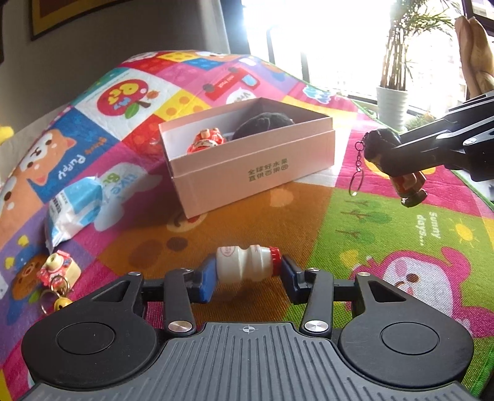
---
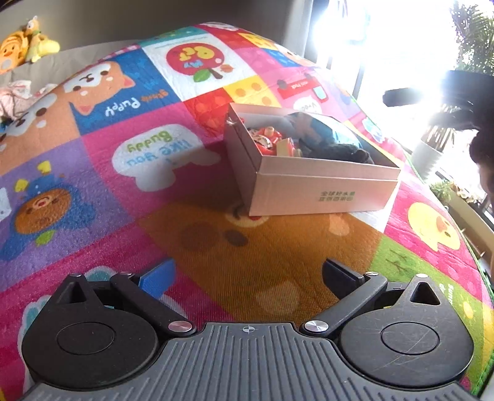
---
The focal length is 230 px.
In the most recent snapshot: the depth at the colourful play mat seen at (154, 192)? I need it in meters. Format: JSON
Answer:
{"answer_m": 0.247}
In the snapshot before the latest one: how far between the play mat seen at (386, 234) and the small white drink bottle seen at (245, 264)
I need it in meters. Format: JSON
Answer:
{"answer_m": 0.129}
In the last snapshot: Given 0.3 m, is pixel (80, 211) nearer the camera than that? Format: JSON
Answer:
{"answer": true}
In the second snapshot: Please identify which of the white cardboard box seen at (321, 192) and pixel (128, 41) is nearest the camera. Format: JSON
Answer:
{"answer": "white cardboard box seen at (321, 192)"}
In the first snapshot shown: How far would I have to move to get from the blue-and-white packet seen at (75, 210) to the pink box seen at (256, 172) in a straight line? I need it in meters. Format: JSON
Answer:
{"answer_m": 0.236}
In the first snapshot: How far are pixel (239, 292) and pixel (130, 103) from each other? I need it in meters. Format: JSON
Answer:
{"answer_m": 0.471}
